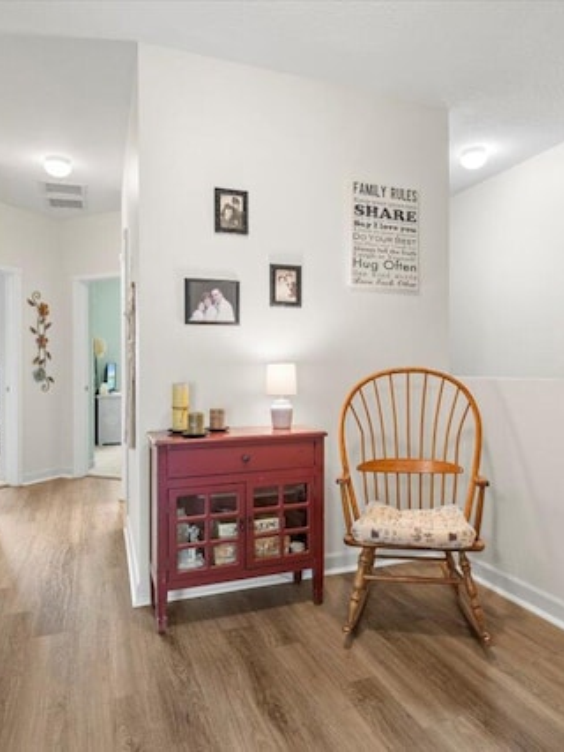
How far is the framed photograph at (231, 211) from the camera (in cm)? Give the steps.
Edges: (231, 188), (231, 234)
Actual size ~ 23.1 cm
Size in pixels = 234 - 188 = 46 px
Focal length ~ 530 px
Depth = focal length * actual size / size in pixels = 530 * 23.1 / 46 = 266.2 cm
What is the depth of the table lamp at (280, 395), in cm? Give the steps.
Edges: (281, 362), (281, 430)
Actual size ~ 32.6 cm
Size in pixels = 430 - 362 = 68 px
Depth = focal length * actual size / size in pixels = 530 * 32.6 / 68 = 254.1 cm
